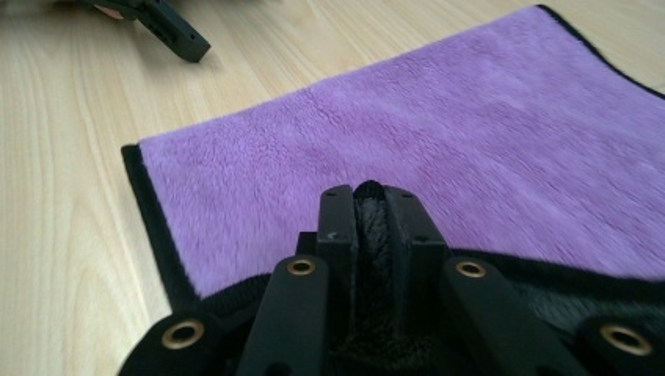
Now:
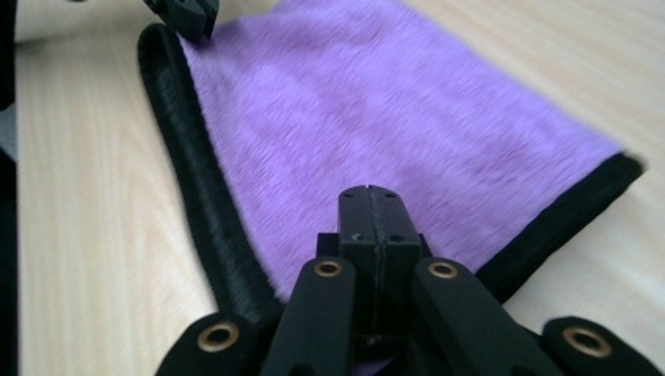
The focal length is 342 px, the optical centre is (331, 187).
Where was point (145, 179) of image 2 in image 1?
[104, 281]
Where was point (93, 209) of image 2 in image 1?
[24, 317]
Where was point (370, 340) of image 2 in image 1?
on the gripper
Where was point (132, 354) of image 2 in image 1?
out of view
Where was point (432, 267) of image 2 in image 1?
on the gripper
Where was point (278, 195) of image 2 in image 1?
hidden
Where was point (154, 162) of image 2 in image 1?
[119, 257]
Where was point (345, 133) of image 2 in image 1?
hidden
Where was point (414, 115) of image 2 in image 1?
hidden
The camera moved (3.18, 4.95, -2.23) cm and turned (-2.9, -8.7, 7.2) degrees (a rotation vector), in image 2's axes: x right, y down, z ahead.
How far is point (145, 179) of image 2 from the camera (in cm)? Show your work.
In image 1: (104, 281)
Lens distortion: small
With the camera's turn undone = (104, 281) rotated by (2.9, 8.7, -7.2) degrees = (186, 278)
Parallax in y = 278 - 179 = 99 px
Pixels from centre = 278 - 187 = 91 px
Depth = (focal length * move down - pixels from centre * move ahead) / parallax = (342 * 4.95 - 91 * (-2.23)) / 99 = (1692.9 - (-202.93)) / 99 = 1895.83 / 99 = 19.1 cm
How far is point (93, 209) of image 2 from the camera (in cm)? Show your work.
In image 1: (24, 317)
Lens distortion: small
With the camera's turn undone = (24, 317) rotated by (2.9, 8.7, -7.2) degrees = (126, 315)
Parallax in y = 315 - 209 = 106 px
Pixels from centre = 315 - 187 = 128 px
Depth = (focal length * move down - pixels from centre * move ahead) / parallax = (342 * 4.95 - 128 * (-2.23)) / 106 = (1692.9 - (-285.44)) / 106 = 1978.34 / 106 = 18.7 cm
